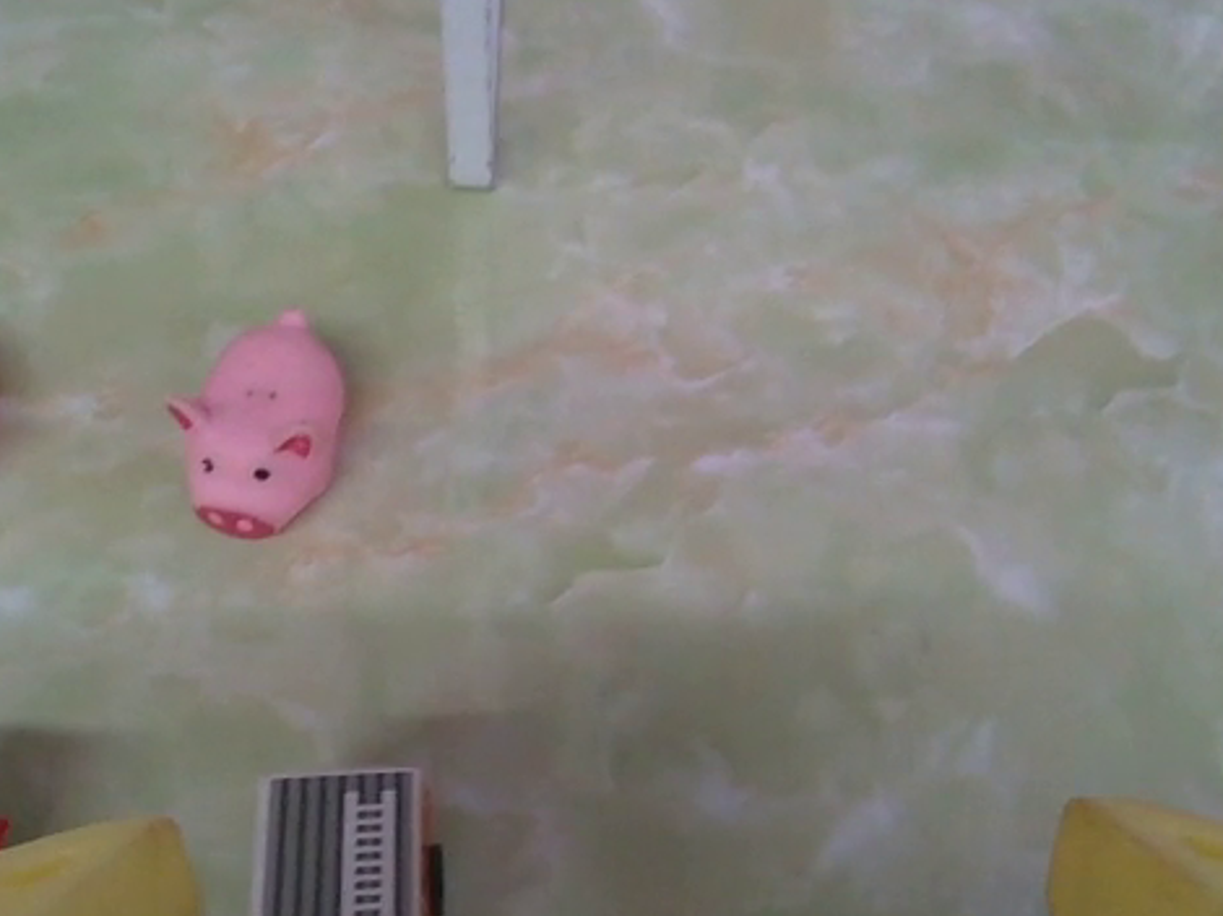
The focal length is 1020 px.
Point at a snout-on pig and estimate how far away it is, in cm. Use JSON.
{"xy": [264, 422], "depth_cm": 21.3}
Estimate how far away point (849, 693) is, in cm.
22.0
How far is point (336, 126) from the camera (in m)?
0.295
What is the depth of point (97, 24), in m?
0.308
